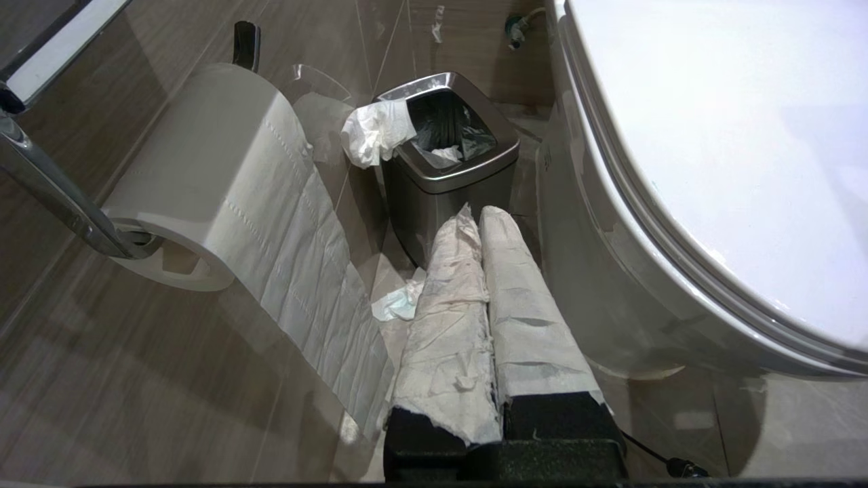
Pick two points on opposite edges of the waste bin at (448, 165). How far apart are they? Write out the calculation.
Physical size ≈ 23.3 cm
Edge pixels: (384, 181), (518, 150)
Apparent size = √((518 - 384)² + (181 - 150)²) = 138 px
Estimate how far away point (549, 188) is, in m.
0.856
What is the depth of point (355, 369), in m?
0.422
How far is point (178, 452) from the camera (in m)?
0.337
